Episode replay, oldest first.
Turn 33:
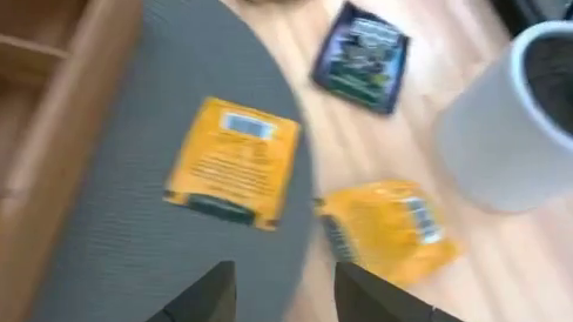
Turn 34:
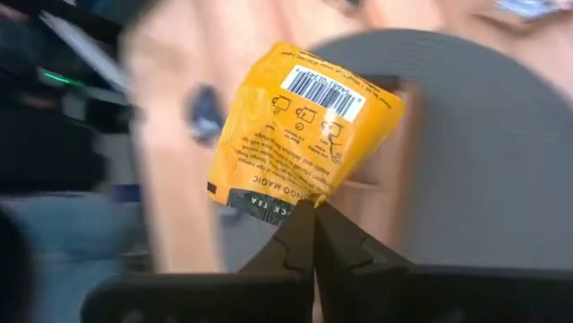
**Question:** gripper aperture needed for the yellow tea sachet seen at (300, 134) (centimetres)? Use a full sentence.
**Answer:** The yellow tea sachet seen at (300, 134) has a width of 5.5 centimetres.

